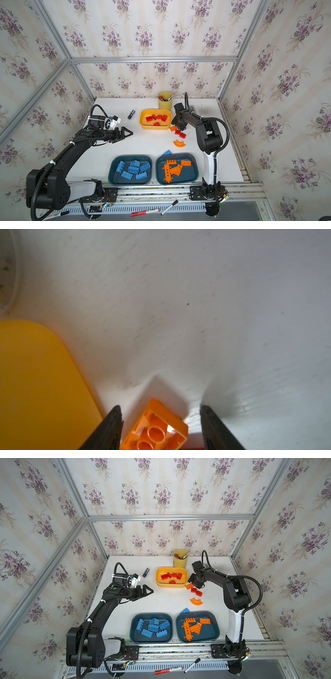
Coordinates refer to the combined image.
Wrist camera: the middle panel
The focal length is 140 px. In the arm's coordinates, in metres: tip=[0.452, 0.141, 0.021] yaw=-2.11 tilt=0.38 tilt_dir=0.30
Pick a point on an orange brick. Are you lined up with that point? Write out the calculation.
Orange brick: pixel (158, 430)
Spot straight below the gripper: (159, 408)
Offset right in the picture ≈ 0.000 m
Offset up in the picture ≈ -0.014 m
Picture right, in the arm's axes = (cos(yaw), sin(yaw)) = (cos(-2.11), sin(-2.11)) = (-0.513, -0.858)
Picture up, in the arm's axes = (-sin(yaw), cos(yaw)) = (0.858, -0.513)
Move = offset right × picture right + offset up × picture up = 0.000 × (-0.513, -0.858) + (-0.014) × (0.858, -0.513) = (-0.012, 0.007) m
Target = tip + move = (0.452, 0.141) + (-0.012, 0.007) = (0.440, 0.148) m
Length of the move = √((-0.012)² + 0.007²) = 0.014 m
Lined up (within 0.02 m)? 0.014 < 0.02, so yes
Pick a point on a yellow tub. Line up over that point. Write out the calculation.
Yellow tub: pixel (22, 382)
Spot straight below the gripper: (159, 408)
Offset right in the picture ≈ -0.069 m
Offset up in the picture ≈ 0.029 m
Picture right, in the arm's axes = (cos(yaw), sin(yaw)) = (cos(-2.11), sin(-2.11)) = (-0.513, -0.858)
Picture up, in the arm's axes = (-sin(yaw), cos(yaw)) = (0.858, -0.513)
Move = offset right × picture right + offset up × picture up = -0.069 × (-0.513, -0.858) + 0.029 × (0.858, -0.513) = (0.060, 0.044) m
Target = tip + move = (0.452, 0.141) + (0.060, 0.044) = (0.512, 0.185) m
Length of the move = √(0.060² + 0.044²) = 0.074 m
Lined up before moving (within 0.02 m)? 0.074 ≥ 0.02, so no
